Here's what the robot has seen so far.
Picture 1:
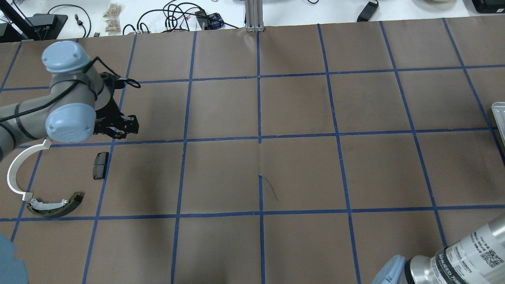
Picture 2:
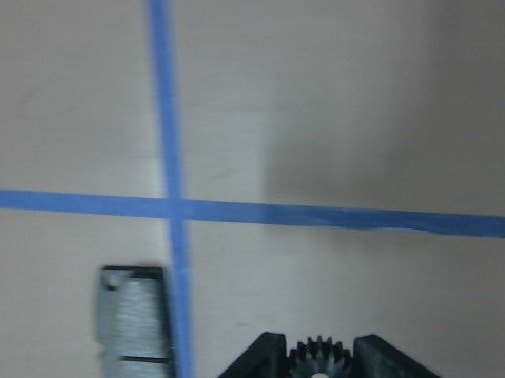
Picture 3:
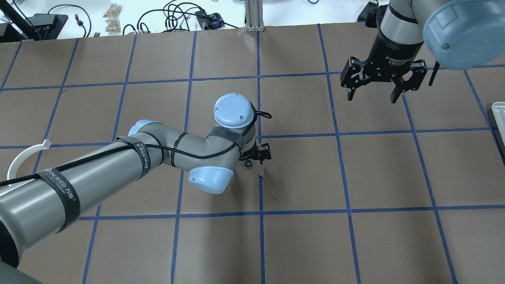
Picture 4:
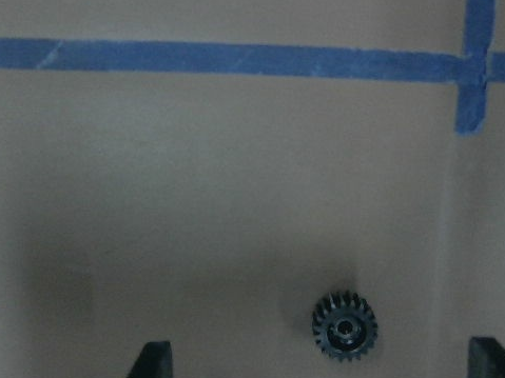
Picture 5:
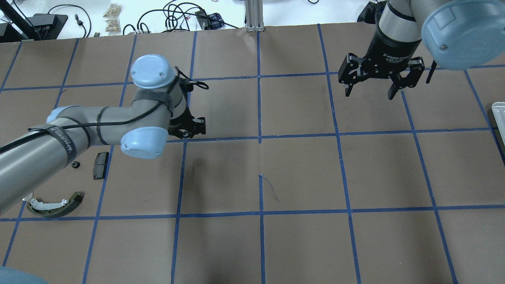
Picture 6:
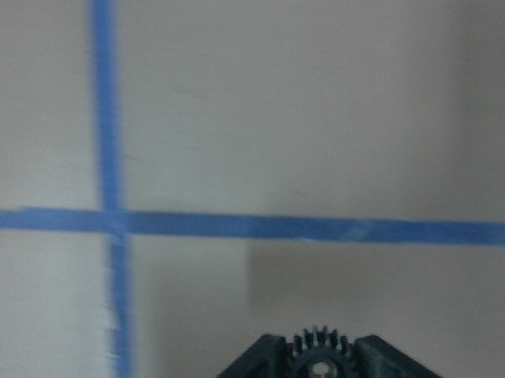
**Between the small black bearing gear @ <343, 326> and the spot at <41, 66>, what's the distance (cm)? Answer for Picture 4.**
roughly 13.4cm

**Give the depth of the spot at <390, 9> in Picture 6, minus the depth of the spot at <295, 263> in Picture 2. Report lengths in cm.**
-3.9cm

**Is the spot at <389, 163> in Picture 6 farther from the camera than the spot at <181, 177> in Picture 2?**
no

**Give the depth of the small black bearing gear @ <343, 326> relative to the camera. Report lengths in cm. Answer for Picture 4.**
roughly 16.7cm

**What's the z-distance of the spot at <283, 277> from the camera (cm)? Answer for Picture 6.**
roughly 21.2cm

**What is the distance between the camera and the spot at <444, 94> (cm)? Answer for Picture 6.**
roughly 19.7cm

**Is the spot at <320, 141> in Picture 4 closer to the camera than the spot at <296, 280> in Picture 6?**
yes

